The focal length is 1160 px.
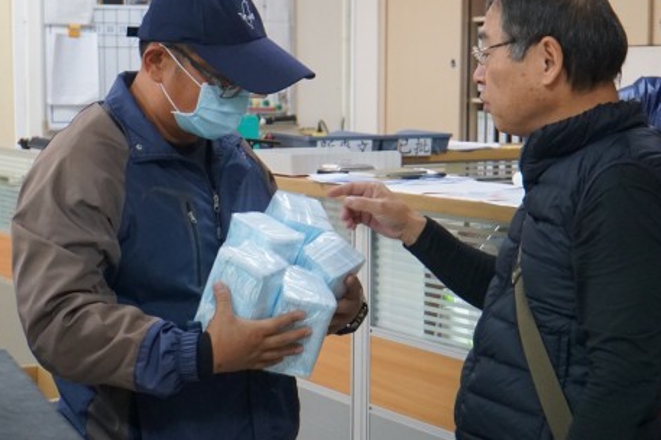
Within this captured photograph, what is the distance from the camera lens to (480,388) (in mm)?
1520

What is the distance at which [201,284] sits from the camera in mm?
1591

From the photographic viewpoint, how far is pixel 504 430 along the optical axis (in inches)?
58.7

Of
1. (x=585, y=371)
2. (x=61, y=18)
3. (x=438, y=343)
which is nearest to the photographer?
(x=585, y=371)

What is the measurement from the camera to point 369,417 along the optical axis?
2534 millimetres

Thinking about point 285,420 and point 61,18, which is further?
point 61,18

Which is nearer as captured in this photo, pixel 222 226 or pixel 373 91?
pixel 222 226

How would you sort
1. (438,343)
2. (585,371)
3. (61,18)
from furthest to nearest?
(61,18), (438,343), (585,371)

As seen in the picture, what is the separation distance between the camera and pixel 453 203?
2.21 meters

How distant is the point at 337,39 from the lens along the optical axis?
6.63 metres

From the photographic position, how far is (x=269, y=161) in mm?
3040

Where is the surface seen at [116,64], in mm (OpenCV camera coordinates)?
(-1088, -792, 5939)

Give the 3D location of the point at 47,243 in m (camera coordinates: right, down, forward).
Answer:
(-0.35, 0.03, 1.47)

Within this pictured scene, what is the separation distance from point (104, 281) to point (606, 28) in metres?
0.73

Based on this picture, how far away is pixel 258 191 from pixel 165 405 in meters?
0.35

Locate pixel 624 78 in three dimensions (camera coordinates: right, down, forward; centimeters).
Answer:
(128, -61, 500)

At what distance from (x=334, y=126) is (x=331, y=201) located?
403cm

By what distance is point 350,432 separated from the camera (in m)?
2.59

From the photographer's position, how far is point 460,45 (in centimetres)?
594

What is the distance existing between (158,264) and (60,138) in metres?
0.22

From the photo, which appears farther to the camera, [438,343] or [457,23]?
[457,23]

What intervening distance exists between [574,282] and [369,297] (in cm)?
117

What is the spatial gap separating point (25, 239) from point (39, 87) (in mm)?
4409
